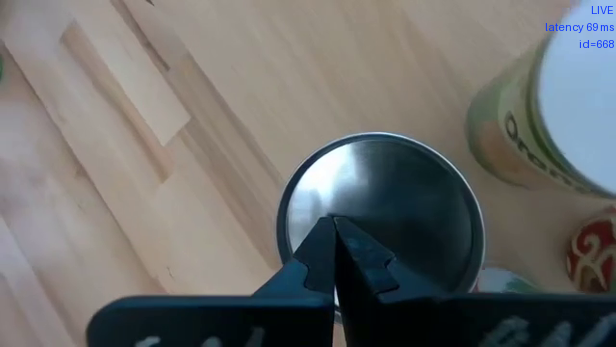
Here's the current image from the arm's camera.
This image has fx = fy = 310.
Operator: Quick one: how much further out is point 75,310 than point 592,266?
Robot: 19.5 centimetres
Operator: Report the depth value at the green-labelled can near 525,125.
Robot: 10.0 centimetres
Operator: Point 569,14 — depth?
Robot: 8.5 centimetres
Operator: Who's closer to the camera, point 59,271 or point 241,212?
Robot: point 241,212
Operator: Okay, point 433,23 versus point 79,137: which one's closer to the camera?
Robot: point 433,23
